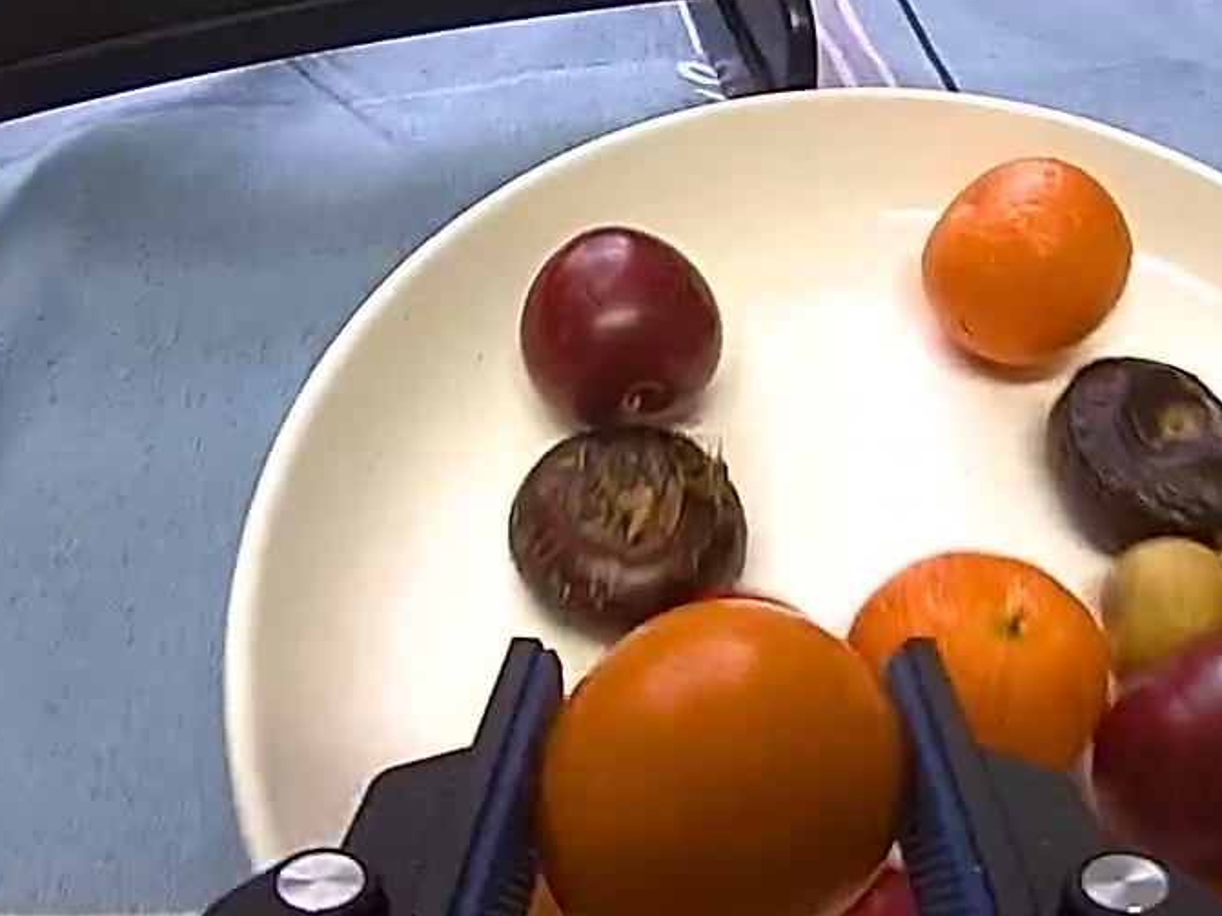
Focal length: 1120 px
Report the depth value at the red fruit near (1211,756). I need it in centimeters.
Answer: 15.3 centimeters.
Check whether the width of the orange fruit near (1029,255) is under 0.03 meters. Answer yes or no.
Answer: No.
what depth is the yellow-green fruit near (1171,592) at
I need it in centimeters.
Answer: 18.5 centimeters.
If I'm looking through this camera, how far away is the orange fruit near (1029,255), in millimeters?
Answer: 219 millimeters.
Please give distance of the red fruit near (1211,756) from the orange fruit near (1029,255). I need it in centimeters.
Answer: 10.7 centimeters.
